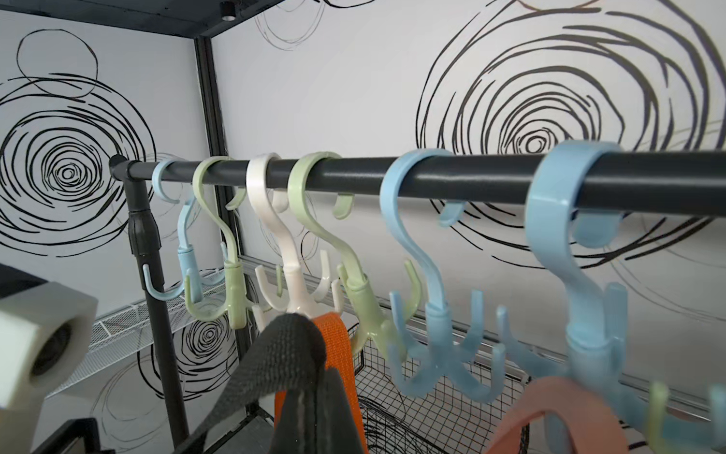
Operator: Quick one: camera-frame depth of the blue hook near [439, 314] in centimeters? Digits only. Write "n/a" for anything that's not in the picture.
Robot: 18.5
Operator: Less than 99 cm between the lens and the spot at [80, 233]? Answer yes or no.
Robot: yes
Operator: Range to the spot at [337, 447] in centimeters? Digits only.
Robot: 6.8
